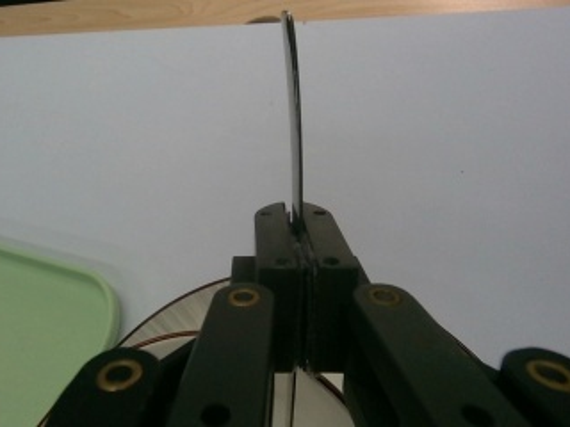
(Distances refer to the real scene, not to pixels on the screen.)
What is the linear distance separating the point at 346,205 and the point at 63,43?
35.8 cm

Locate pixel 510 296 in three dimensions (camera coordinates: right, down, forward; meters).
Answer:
(0.097, 0.036, 0.173)

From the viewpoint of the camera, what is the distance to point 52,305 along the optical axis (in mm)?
219

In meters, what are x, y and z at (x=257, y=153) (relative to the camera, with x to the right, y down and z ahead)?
(-0.018, -0.038, 0.246)

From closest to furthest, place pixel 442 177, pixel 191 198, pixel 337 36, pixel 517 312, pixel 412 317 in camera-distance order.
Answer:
pixel 412 317
pixel 517 312
pixel 442 177
pixel 191 198
pixel 337 36

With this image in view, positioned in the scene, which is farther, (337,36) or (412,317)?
(337,36)

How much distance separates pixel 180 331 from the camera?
162mm

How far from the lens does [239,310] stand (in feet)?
0.223

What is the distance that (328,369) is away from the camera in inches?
3.22

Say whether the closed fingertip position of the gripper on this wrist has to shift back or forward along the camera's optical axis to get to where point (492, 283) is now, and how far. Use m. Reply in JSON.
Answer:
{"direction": "forward", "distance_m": 0.064}

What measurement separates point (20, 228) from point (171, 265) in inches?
5.15

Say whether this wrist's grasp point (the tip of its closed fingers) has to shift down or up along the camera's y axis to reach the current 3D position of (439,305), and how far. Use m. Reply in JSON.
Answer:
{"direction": "down", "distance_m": 0.034}

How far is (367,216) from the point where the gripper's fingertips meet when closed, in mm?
103

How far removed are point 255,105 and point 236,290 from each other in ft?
0.704

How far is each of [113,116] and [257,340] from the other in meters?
0.292

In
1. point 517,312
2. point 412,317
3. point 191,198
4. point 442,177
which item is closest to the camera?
point 412,317

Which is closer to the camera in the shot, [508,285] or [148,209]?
[508,285]

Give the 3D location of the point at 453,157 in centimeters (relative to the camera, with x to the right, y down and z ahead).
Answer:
(8.9, -3.0, 21.3)

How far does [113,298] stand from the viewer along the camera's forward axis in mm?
209

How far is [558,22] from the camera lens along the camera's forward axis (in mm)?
244

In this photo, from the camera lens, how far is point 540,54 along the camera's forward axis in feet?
0.771

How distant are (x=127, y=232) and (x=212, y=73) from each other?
0.142 meters

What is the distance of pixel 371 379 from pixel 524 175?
0.174 metres

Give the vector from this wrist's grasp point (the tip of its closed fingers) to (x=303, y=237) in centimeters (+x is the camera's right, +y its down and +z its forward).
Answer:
(0.4, -0.1, -1.7)

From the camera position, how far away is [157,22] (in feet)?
1.300

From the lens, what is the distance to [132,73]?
1.068 feet
